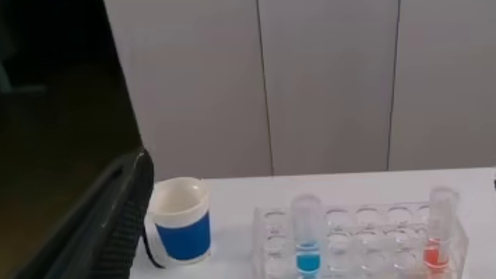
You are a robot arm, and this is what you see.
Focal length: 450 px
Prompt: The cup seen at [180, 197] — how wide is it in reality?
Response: 66 mm

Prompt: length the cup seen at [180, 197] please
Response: 106 mm

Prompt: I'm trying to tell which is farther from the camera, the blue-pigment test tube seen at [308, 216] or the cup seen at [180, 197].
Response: the cup

